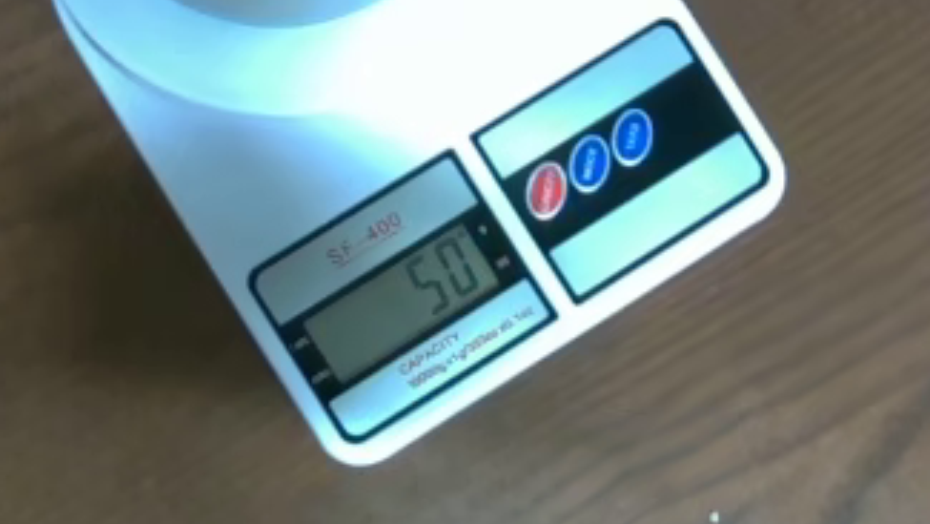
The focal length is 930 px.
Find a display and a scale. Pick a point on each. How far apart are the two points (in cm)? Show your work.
Display: at (439, 282), depth ≈ 25.5 cm
Scale: at (450, 161), depth ≈ 25.6 cm
Offset across the image ≈ 3.3 cm
Depth offset = 25.6 − 25.5 = 0.1 cm
Distance = √(offset across the image² + depth offset²) = √(3.3² + 0.1²) = 3.3 cm
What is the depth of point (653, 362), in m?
0.268
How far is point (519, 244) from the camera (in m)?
0.256
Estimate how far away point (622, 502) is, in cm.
26.3
